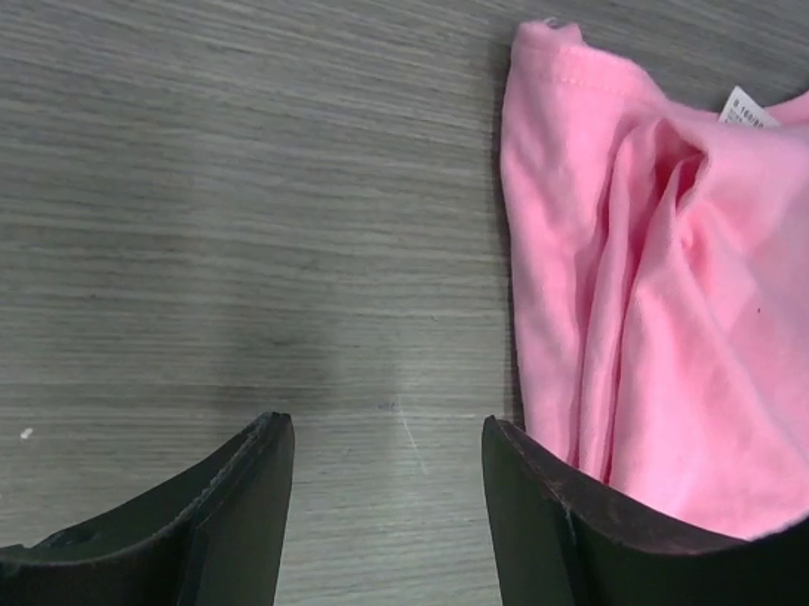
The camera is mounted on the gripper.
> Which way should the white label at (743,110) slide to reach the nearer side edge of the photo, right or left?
right
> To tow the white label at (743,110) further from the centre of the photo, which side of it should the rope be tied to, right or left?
right
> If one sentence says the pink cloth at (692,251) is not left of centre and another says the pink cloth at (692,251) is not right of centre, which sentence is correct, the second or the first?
the first
